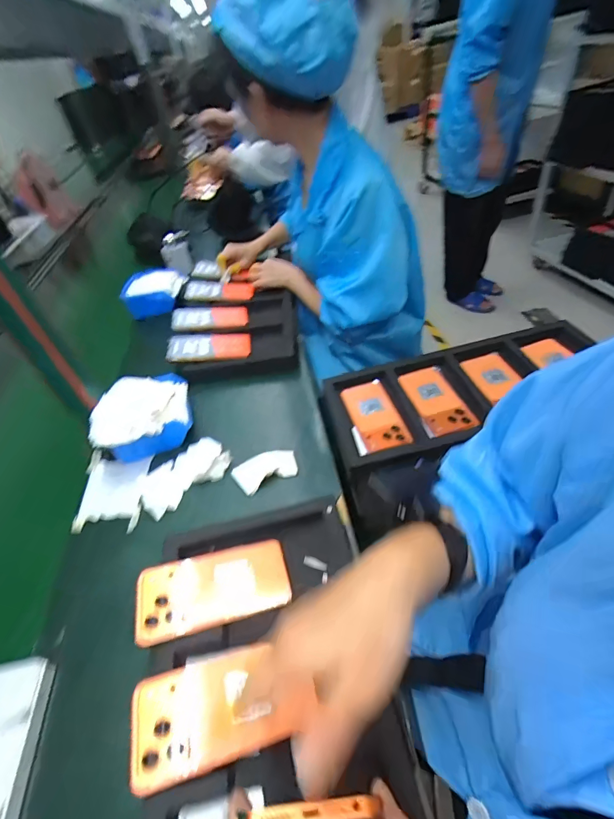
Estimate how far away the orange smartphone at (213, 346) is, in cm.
78.3
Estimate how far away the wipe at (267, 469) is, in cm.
57.3
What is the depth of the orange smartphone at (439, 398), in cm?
67.5
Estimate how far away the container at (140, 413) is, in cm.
63.6
